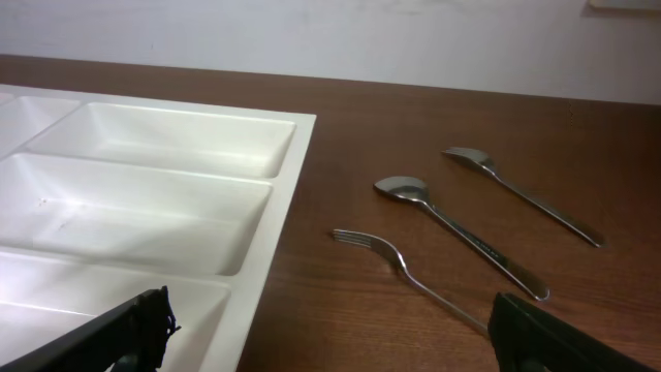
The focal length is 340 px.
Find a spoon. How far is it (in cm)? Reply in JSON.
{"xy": [407, 189], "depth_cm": 35.1}
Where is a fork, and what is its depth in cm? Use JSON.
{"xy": [473, 158], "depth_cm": 39.9}
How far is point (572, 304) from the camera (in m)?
0.27
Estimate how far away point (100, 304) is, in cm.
24.0
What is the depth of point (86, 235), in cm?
30.0
